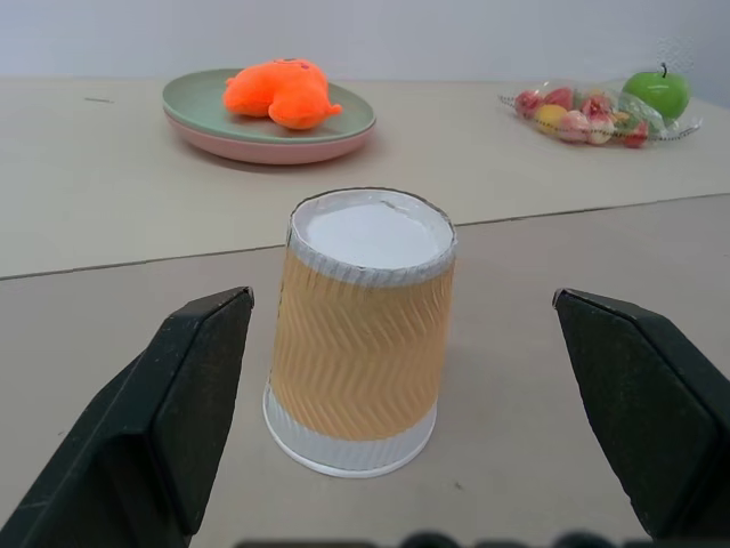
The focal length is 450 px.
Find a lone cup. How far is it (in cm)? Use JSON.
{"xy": [364, 332], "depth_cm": 14.2}
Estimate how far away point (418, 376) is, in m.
0.163
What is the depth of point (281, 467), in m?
0.161
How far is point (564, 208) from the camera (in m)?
0.365
